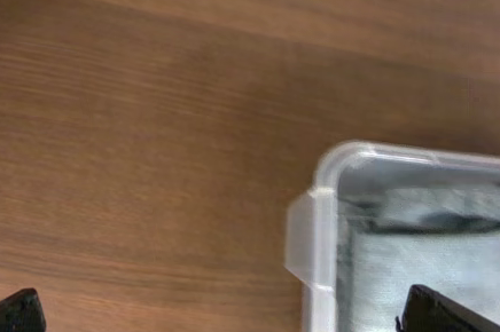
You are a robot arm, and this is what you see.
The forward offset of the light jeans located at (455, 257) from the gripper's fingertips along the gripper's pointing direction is 112 mm.
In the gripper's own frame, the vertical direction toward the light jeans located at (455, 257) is down.
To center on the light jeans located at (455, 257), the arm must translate right.
